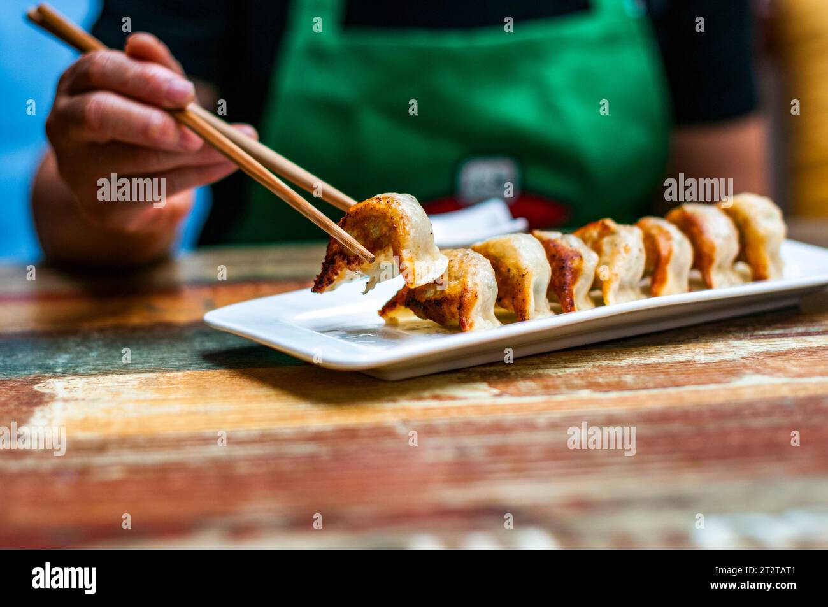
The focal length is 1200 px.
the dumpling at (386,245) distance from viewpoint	741 mm
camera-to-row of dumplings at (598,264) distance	811 mm
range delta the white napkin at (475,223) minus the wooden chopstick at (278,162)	265 mm
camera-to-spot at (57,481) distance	617 mm
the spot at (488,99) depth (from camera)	1231 mm
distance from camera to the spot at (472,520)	590 mm
